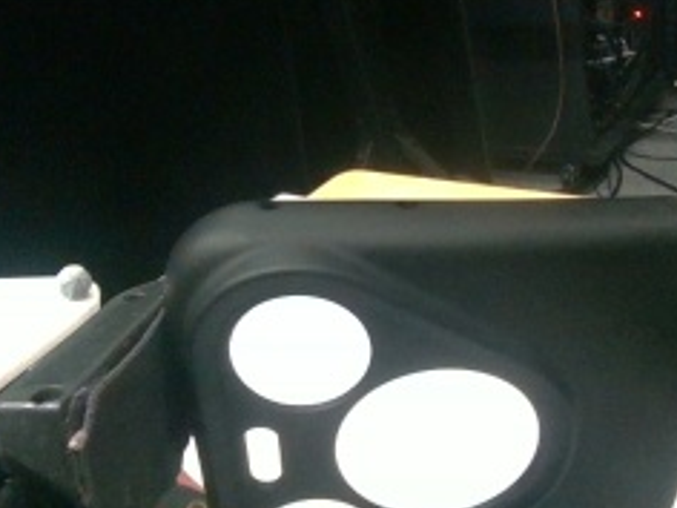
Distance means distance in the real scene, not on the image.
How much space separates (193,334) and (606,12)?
1.965 m

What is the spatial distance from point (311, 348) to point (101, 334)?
0.087 feet

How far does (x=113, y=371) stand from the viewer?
72 millimetres

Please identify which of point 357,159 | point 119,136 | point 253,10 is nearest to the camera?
point 119,136

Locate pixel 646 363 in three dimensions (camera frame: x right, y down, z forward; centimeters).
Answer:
(4.1, 1.5, 7.9)

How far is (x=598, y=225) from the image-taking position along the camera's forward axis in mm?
75

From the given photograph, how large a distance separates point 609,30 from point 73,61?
142.6cm

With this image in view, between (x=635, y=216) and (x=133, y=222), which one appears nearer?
(x=635, y=216)

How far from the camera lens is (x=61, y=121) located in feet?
3.608

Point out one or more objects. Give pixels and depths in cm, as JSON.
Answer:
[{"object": "black phone case", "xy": [454, 408], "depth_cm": 8.1}]

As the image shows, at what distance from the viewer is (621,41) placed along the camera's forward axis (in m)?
1.746

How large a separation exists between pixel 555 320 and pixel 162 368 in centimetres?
5.1

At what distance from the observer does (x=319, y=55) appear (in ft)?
5.073

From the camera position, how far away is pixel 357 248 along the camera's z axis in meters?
0.074

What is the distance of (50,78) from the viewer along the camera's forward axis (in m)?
1.076

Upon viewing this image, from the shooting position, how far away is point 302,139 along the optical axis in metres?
1.564

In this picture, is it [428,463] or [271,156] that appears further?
[271,156]

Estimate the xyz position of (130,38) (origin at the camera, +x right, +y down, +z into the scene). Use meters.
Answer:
(-0.377, -0.392, 1.182)
